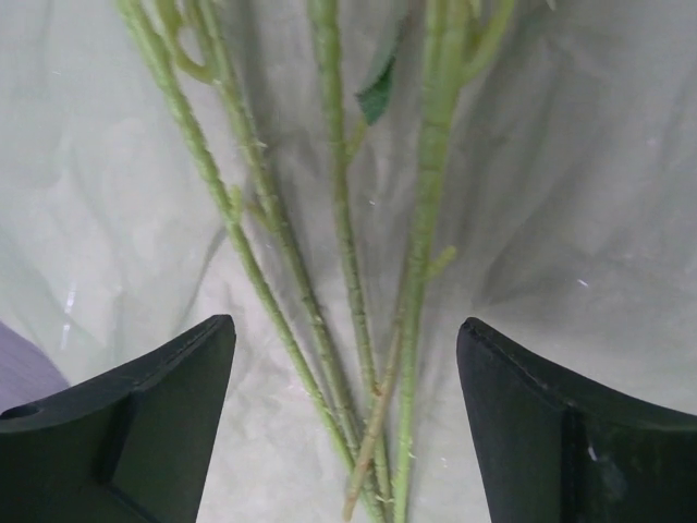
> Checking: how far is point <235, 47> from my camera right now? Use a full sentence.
The distance between the lens and point <235, 47> is 14.6 centimetres.
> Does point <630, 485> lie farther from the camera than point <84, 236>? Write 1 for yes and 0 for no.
0
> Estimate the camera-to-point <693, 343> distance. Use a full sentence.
Looking through the camera, point <693, 343> is about 13.7 centimetres away.
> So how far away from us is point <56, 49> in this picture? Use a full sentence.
Point <56, 49> is at a depth of 17.2 centimetres.
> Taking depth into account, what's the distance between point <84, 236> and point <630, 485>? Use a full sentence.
The direct distance between point <84, 236> and point <630, 485> works out to 22.3 centimetres.
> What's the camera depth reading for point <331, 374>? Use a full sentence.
The camera is separated from point <331, 374> by 19.4 centimetres.
